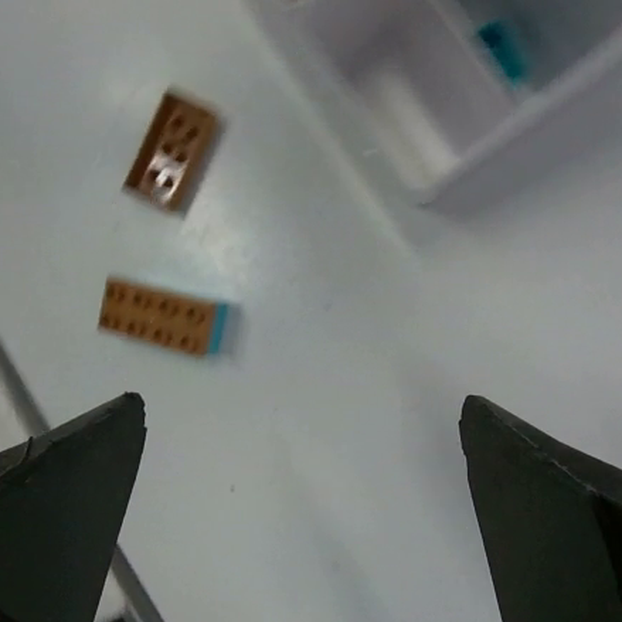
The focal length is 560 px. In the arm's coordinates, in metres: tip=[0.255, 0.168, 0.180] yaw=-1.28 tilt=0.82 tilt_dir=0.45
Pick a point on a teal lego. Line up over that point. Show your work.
Teal lego: at (505, 50)
Where the gripper would land: (364, 348)
Error right in the picture ≈ 0.071 m
Error up in the picture ≈ 0.151 m
Picture right, in the arm's axes = (cos(yaw), sin(yaw)) = (cos(-1.28), sin(-1.28)) = (0.287, -0.958)
Picture up, in the arm's axes = (-sin(yaw), cos(yaw)) = (0.958, 0.287)
Move = error right * picture right + error up * picture up = 0.071 * (0.287, -0.958) + 0.151 * (0.958, 0.287) = (0.165, -0.025) m
Target = tip + move = (0.255, 0.168) + (0.165, -0.025) = (0.420, 0.143) m
Length of the move = sqrt(0.165^2 + (-0.025)^2) = 0.167 m
Lined up to begin with (within 0.02 m)? 0.167 >= 0.02, so no
